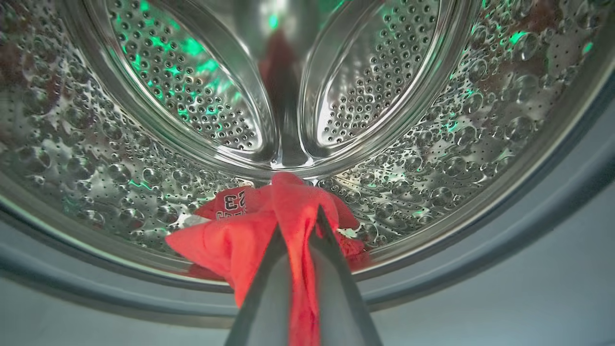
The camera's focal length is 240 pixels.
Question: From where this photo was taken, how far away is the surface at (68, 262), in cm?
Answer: 13.5

